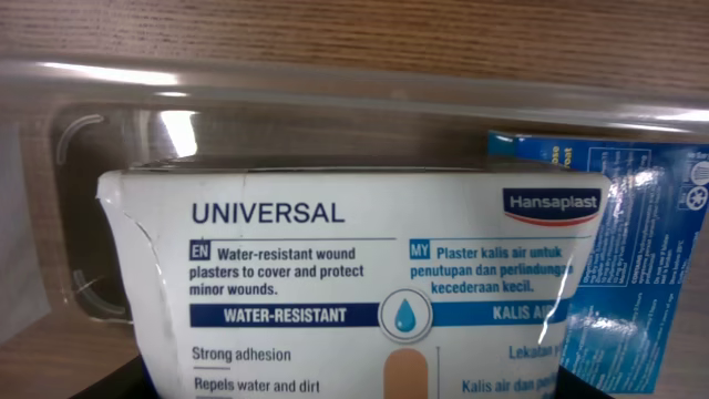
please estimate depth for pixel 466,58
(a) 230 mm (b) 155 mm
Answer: b
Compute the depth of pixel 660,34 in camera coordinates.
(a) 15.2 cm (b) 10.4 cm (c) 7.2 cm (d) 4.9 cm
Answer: a
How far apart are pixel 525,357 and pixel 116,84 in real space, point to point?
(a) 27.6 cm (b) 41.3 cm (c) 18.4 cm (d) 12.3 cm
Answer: c
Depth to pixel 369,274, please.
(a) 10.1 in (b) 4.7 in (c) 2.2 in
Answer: c
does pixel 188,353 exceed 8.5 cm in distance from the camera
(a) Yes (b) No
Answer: b
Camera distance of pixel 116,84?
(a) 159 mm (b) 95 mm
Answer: a
